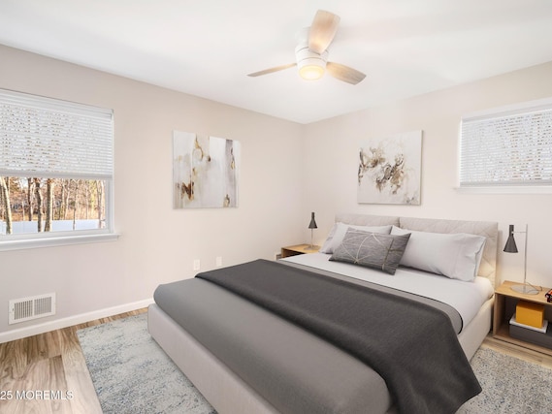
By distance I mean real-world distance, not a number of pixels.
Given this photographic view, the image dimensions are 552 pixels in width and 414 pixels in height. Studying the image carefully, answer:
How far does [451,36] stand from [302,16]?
1.14m

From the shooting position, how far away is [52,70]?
2.67 metres

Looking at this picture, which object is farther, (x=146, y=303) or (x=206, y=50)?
(x=146, y=303)

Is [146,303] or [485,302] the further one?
[146,303]

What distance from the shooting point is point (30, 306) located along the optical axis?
2.62m

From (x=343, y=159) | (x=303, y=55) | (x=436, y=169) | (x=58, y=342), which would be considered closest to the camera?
(x=303, y=55)

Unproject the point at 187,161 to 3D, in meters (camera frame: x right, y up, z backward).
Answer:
(-1.04, 0.54, -3.48)

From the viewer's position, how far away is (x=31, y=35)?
7.56ft

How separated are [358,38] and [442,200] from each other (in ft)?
6.49

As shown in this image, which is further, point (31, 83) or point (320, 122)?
point (320, 122)

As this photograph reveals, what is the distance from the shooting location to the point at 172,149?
337 cm

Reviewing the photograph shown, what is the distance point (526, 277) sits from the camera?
8.61ft

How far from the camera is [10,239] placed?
2.59 meters

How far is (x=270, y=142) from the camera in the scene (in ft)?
14.1

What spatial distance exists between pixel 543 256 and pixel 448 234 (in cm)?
77

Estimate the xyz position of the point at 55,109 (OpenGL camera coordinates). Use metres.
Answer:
(-1.98, 0.88, -2.70)

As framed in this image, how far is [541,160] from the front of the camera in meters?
2.51

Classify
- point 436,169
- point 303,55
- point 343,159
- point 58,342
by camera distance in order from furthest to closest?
point 343,159 > point 436,169 > point 58,342 > point 303,55

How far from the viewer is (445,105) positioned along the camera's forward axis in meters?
3.10

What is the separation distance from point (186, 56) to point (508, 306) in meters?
3.76

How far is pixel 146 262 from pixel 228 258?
103 cm

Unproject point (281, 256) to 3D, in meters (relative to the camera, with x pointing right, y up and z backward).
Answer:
(0.09, -0.75, -4.44)

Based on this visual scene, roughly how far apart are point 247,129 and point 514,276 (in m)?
3.44
